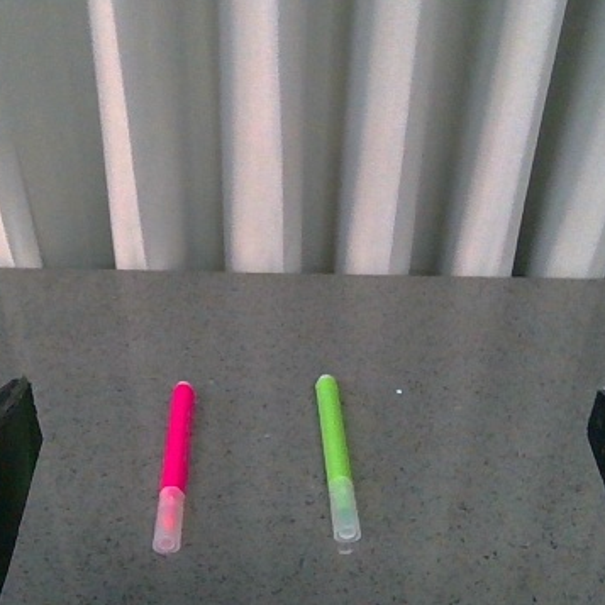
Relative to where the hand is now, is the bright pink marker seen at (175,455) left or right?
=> left
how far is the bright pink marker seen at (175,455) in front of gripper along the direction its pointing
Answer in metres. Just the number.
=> 0.238
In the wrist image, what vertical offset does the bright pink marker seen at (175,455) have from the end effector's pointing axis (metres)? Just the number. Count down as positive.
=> 0.266
